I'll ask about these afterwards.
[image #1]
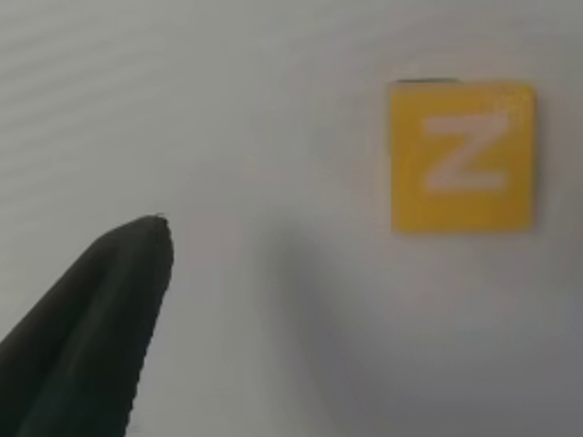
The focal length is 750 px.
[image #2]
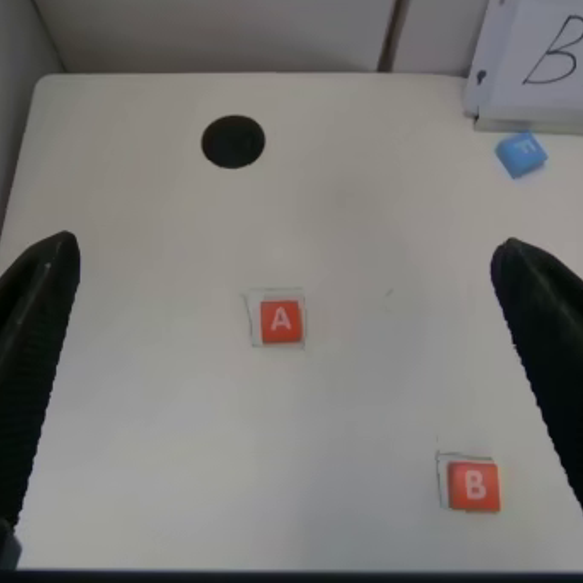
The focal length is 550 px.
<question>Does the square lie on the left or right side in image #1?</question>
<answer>right</answer>
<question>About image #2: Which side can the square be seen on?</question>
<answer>right</answer>
